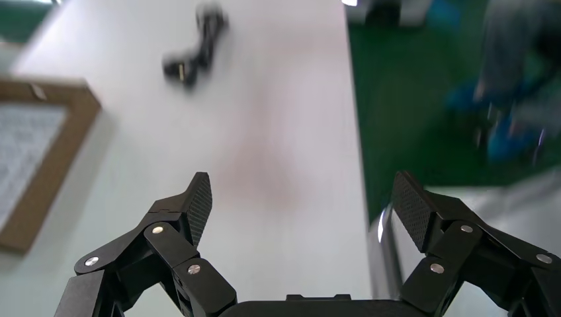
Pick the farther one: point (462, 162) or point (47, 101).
point (462, 162)
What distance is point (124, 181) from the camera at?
0.394 metres
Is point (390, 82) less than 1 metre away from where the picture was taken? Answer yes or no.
no
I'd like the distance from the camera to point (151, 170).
0.403 metres
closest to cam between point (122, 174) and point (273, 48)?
point (122, 174)
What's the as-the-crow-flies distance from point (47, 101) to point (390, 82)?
1.672 metres
